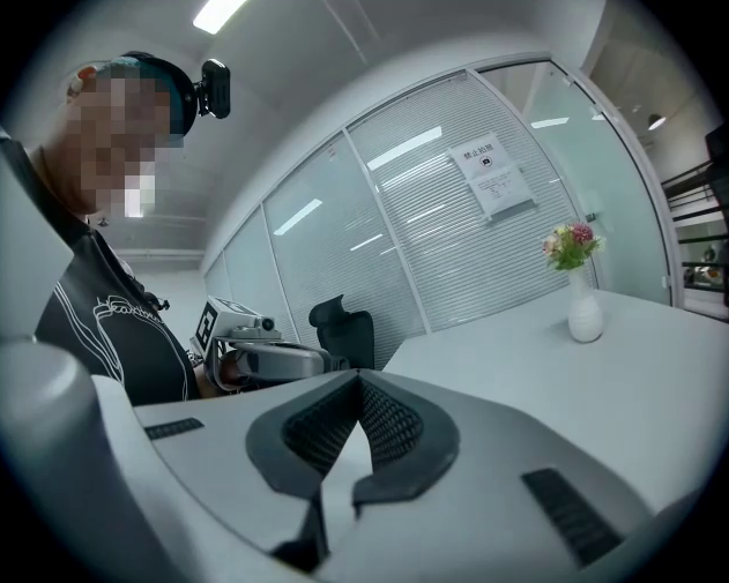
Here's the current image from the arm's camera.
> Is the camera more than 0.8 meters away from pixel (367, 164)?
yes
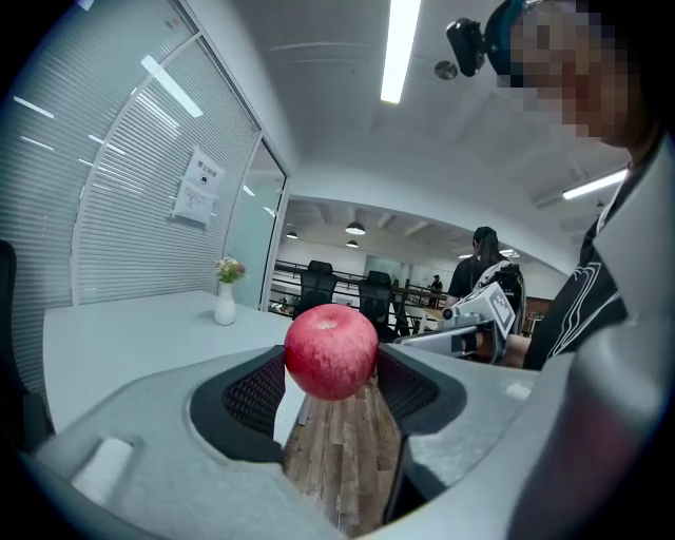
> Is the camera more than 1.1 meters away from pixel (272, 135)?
yes
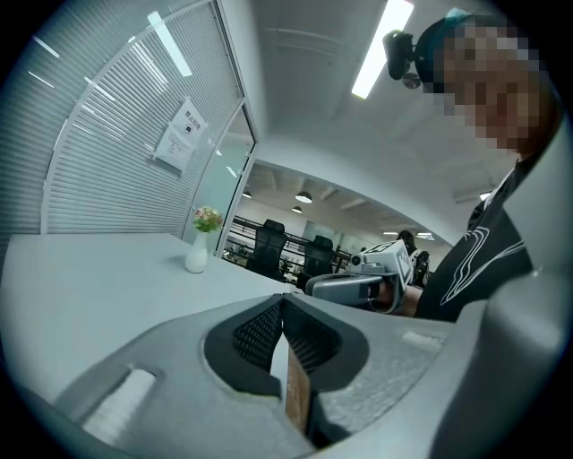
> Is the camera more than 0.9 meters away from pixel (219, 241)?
yes
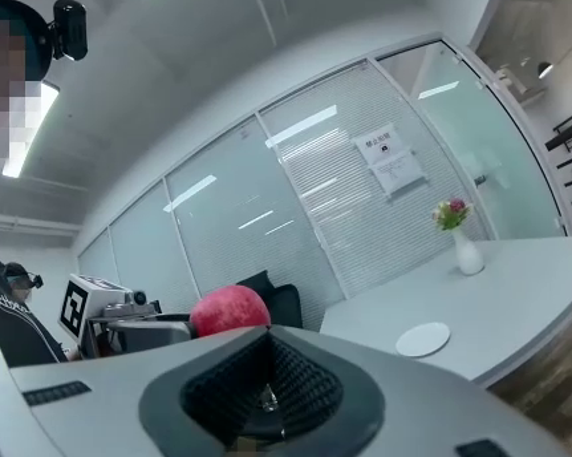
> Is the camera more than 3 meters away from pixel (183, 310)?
no
